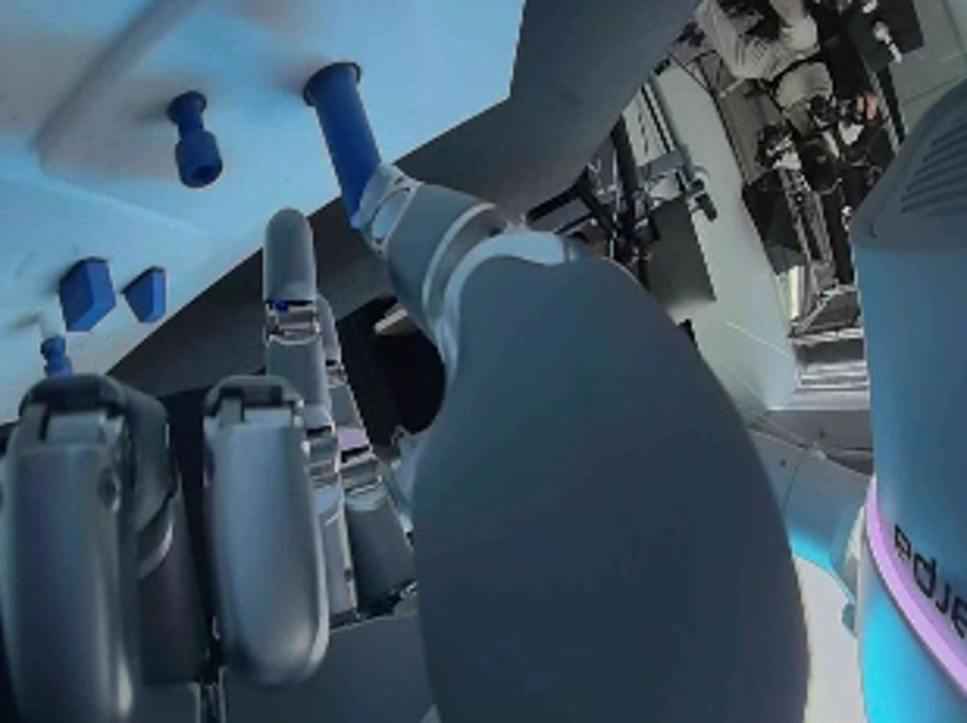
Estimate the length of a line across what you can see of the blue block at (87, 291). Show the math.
Actual span ≈ 2.3 cm
Endpoints: (87, 261), (87, 330)
Apparent span = 330 - 261 = 69 px
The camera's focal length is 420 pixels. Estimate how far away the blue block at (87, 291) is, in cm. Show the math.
Depth = focal length × actual span / apparent span = 420 × 2.3 / 69 = 14.0 cm
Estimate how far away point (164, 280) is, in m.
0.181
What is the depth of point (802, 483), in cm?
34.3
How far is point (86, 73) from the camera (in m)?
0.077
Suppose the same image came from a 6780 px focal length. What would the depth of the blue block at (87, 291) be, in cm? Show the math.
Depth = focal length × actual span / apparent span = 6780 × 2.3 / 69 = 226.0 cm
